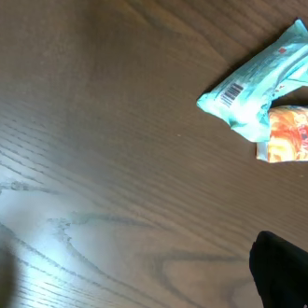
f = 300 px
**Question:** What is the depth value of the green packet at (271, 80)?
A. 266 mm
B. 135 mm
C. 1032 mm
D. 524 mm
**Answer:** A

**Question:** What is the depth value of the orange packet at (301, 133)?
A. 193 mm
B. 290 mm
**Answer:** B

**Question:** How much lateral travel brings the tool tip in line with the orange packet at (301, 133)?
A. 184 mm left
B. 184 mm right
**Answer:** B

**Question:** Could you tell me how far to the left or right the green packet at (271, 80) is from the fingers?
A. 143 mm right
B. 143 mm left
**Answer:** A

